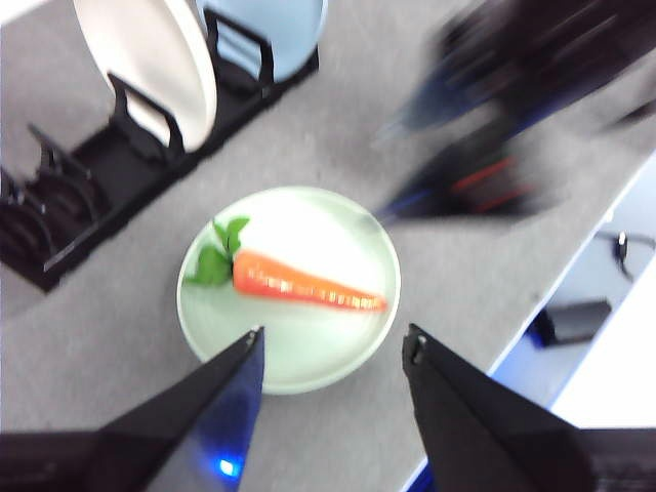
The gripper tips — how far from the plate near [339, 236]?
around 0.334 meters
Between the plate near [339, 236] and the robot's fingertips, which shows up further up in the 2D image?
the plate near [339, 236]
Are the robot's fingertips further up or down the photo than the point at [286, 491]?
up
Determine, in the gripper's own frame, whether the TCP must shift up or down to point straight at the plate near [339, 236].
down
